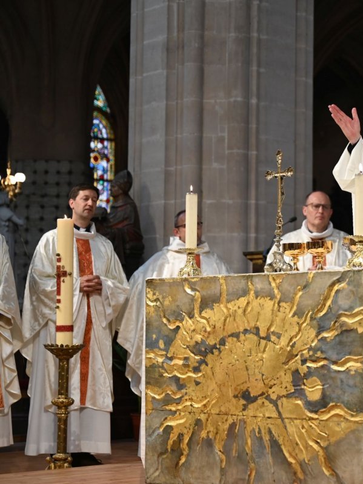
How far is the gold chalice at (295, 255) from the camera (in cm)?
875.0
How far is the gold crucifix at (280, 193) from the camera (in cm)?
974.2
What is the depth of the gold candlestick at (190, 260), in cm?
927.3
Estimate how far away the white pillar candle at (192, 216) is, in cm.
915.6
